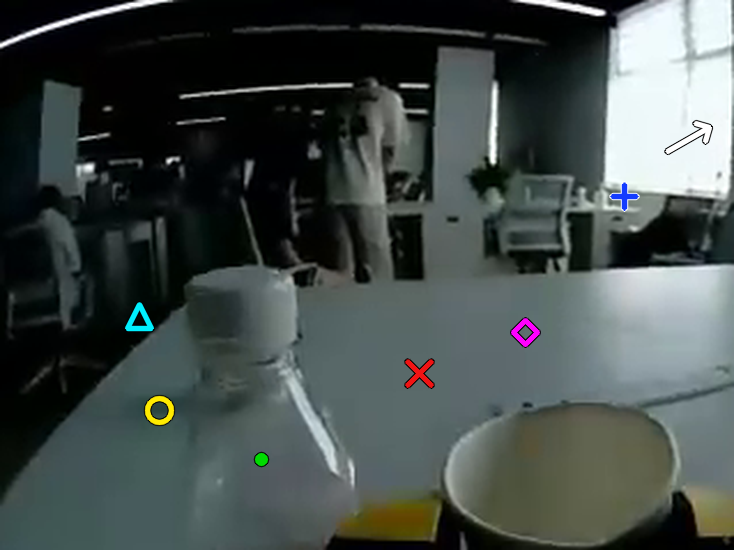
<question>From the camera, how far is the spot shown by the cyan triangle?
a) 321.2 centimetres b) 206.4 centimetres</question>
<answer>a)</answer>
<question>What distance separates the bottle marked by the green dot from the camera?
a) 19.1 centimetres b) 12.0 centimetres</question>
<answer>b)</answer>
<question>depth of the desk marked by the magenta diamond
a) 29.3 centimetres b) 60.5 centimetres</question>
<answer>b)</answer>
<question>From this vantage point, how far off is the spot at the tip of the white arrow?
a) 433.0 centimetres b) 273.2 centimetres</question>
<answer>b)</answer>
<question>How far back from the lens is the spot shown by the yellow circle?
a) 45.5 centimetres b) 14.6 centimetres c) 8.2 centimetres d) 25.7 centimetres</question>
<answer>a)</answer>
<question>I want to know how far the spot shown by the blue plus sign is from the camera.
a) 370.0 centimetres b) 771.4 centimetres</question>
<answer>a)</answer>
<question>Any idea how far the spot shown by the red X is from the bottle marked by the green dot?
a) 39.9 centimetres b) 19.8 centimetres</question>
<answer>a)</answer>
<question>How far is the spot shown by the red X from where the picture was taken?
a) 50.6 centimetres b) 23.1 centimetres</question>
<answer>a)</answer>
